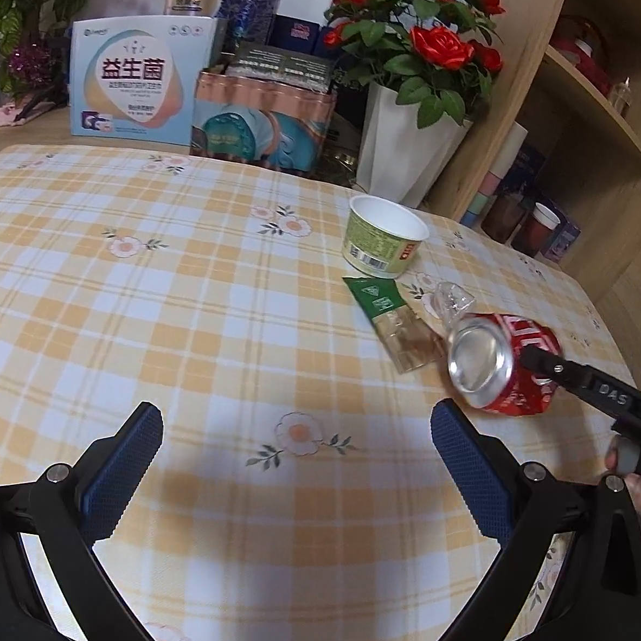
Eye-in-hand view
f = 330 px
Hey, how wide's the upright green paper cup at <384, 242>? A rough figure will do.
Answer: 3 inches
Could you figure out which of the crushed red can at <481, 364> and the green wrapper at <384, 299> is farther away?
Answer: The green wrapper
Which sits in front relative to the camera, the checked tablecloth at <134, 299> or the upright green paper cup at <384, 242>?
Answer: The checked tablecloth
